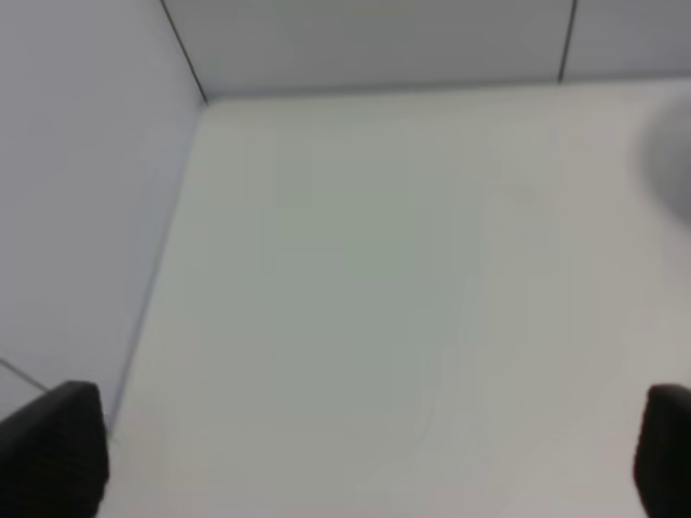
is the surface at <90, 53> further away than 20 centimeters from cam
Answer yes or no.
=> Yes
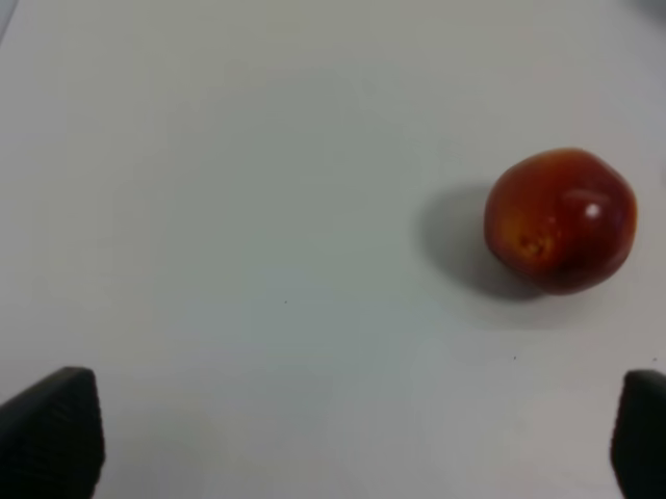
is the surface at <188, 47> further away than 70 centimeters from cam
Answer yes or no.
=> No
